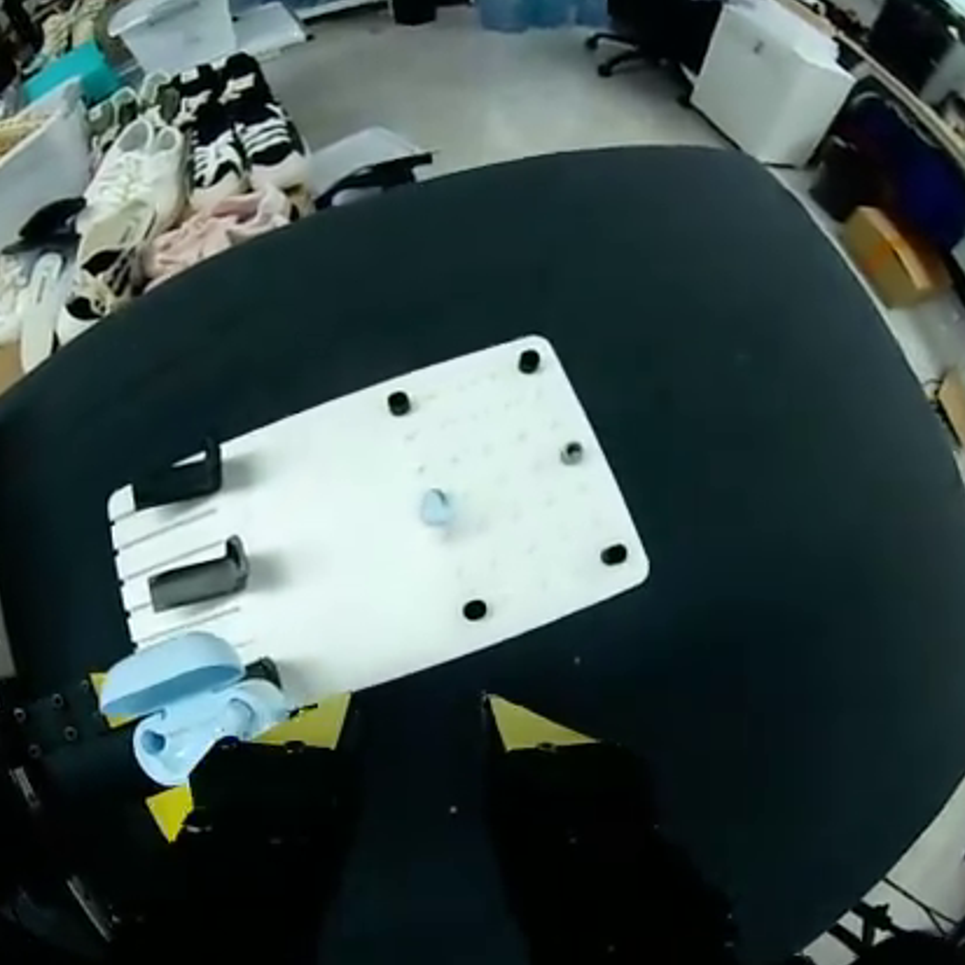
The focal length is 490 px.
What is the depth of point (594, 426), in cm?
27.9
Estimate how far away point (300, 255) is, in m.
0.322
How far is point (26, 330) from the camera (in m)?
0.599
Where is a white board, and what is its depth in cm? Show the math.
Location: (356, 594)
Endpoints: (317, 406), (416, 669)
Size in pixels = √((416 − 317)² + (669 − 406)²) = 281 px
Physical size ≈ 15.9 cm
Distance from the camera = focal length × physical size / size in pixels = 490 × 15.9 / 281 = 27.7 cm
